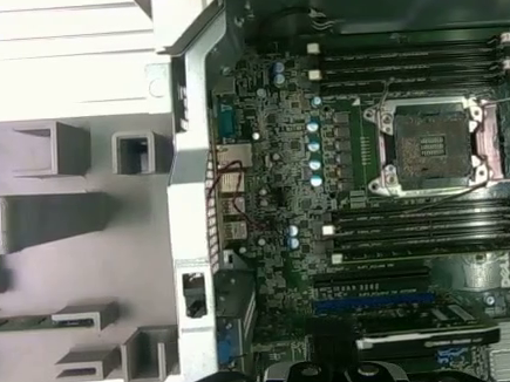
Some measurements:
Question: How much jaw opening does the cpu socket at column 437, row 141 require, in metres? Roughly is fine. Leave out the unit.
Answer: 0.09

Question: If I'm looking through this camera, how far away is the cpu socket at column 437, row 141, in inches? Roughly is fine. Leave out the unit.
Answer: 14

